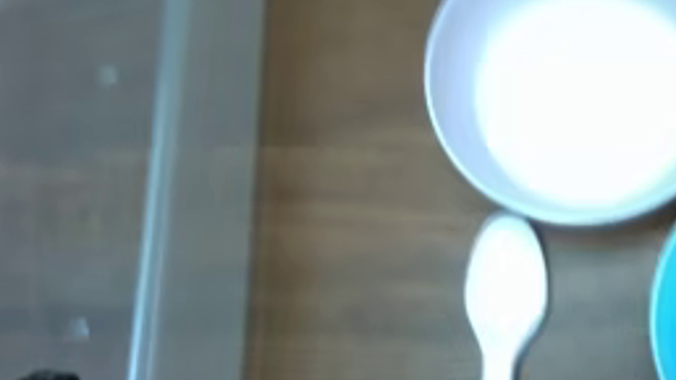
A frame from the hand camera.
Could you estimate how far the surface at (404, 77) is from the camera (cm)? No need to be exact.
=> Approximately 39 centimeters.
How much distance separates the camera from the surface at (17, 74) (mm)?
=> 459 millimeters or so.
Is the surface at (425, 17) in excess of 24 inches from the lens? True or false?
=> false
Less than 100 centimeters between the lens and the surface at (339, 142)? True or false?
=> true
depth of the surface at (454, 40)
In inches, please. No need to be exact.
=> About 14 inches.
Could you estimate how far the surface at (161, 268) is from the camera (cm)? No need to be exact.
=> Roughly 29 centimeters.
